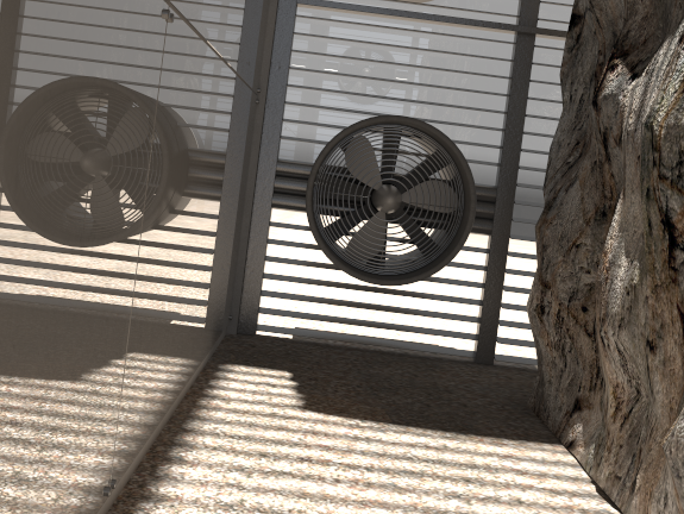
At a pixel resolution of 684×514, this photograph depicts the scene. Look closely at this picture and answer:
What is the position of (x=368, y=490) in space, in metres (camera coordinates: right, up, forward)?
(0.15, -1.37, 6.29)

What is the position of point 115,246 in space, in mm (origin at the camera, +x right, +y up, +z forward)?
(-963, 44, 4496)

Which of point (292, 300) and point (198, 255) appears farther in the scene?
point (292, 300)

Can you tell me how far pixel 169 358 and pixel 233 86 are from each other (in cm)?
264

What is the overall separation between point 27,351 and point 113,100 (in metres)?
1.16

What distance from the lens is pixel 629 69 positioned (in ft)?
24.2

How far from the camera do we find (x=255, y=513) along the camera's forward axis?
5626mm

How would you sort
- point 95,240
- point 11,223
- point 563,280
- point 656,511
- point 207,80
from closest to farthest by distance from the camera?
point 11,223
point 95,240
point 656,511
point 207,80
point 563,280

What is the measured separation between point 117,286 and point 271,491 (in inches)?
75.5

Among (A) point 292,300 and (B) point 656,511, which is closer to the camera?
(B) point 656,511

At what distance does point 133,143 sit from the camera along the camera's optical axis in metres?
4.58

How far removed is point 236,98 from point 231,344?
9.52 feet

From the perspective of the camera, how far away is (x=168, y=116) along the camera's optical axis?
539cm

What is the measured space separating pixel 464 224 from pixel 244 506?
194 inches

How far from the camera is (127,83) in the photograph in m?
4.28

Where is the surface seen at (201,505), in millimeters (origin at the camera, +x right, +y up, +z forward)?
(-740, -1303, 5649)

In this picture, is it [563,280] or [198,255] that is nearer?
[198,255]

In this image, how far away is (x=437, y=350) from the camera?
11326 mm

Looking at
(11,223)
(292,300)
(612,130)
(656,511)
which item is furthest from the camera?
(292,300)

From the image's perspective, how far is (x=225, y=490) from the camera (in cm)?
594

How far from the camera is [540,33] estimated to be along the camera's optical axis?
10959 mm

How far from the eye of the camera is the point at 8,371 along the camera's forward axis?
10.3ft

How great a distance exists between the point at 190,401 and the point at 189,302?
94cm
